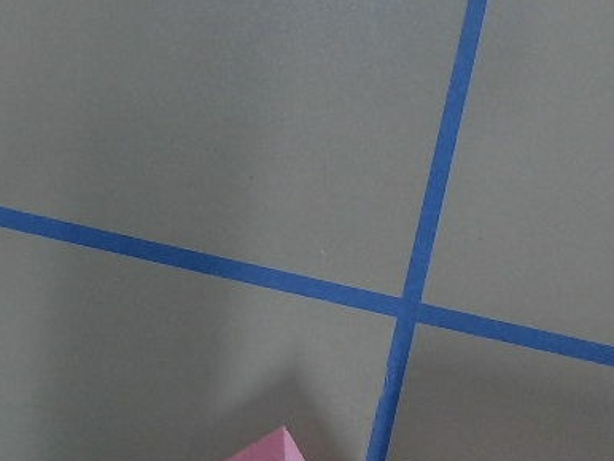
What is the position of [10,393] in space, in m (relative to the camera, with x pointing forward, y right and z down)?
(0.378, -0.152, 0.083)

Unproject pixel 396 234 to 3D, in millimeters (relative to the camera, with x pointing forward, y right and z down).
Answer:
(382, 46, 2)

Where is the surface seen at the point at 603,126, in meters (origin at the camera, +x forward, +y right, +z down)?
(0.383, 0.154, -0.054)

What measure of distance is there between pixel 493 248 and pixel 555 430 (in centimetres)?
9.7

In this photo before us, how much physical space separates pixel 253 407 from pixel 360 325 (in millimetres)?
69

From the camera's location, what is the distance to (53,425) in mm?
379

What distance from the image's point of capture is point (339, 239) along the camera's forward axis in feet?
1.250

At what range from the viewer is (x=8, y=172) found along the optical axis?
0.374 m

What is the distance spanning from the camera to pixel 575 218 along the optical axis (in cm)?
38.5

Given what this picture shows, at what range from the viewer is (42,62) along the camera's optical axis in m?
0.372

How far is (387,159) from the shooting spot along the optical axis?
380 mm

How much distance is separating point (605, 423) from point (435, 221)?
5.30 inches

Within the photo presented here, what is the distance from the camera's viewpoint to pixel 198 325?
380 millimetres

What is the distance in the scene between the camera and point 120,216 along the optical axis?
37.7cm

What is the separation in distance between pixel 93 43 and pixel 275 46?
95 mm

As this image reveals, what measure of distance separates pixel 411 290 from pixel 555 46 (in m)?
0.148

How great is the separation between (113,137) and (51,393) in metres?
0.135

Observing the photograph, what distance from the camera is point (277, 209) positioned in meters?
0.379
